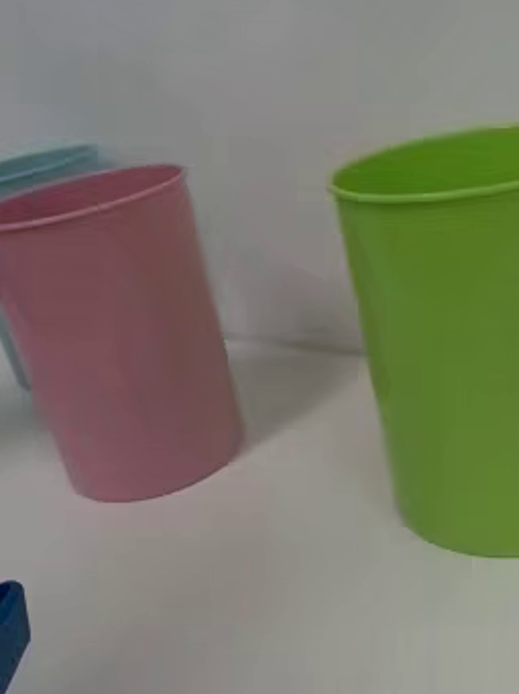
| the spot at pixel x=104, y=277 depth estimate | 52.7 centimeters |
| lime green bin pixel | x=489, y=334 |
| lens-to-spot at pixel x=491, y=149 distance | 48.2 centimeters |
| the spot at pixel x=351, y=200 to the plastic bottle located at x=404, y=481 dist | not in the image |
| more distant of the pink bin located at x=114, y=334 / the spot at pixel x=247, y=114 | the spot at pixel x=247, y=114 |
